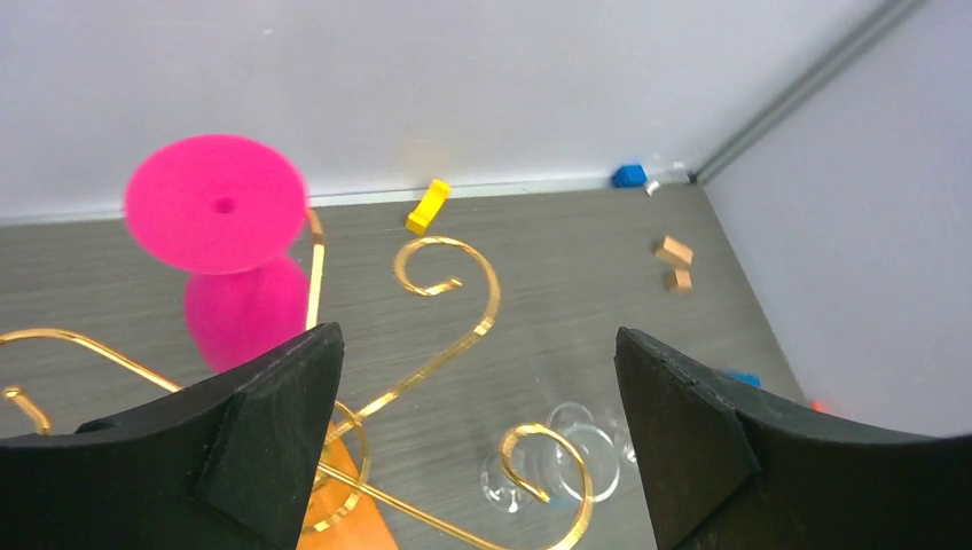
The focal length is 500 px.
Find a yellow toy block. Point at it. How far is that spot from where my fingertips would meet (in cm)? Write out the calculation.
Where the fingertips would meet: pixel (475, 337), depth ≈ 14.9 cm
Yellow toy block: pixel (423, 214), depth ≈ 64.6 cm
Forward = object depth - fingertip depth = 64.6 - 14.9 = 49.7 cm
Right of the fingertips ≈ -7.9 cm
Down from the fingertips ≈ -9.8 cm
Straight-line distance = sqrt(forward^2 + right^2 + down^2) = sqrt(49.7^2 + (-7.9)^2 + (-9.8)^2) = 51.3 cm
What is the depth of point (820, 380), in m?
0.742
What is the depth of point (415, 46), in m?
0.473
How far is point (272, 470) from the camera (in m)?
0.102
